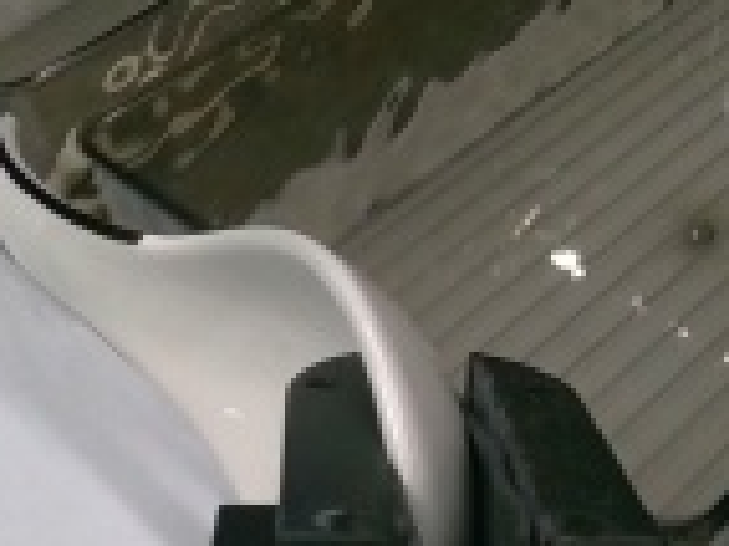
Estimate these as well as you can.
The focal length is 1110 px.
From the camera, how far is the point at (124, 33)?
About 26.2 cm.

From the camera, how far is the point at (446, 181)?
About 33.0 cm.

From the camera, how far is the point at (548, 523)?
About 7.4 cm.

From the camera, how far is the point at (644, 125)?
About 34.0 cm.

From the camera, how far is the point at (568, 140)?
About 33.8 cm.

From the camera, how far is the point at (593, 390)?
About 26.8 cm.

